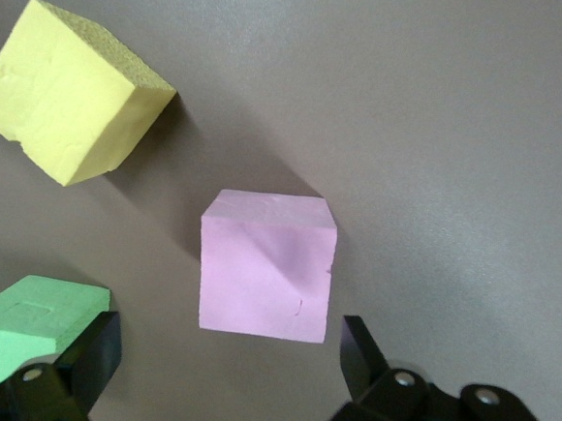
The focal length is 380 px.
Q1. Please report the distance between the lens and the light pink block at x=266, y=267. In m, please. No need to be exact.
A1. It's about 0.18 meters away.

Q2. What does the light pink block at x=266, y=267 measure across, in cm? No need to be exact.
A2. Somewhere near 6 centimeters.

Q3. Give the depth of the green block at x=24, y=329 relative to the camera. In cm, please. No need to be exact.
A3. 21 centimeters, roughly.

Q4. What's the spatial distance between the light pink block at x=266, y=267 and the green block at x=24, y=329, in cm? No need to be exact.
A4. It comes to 14 centimeters.

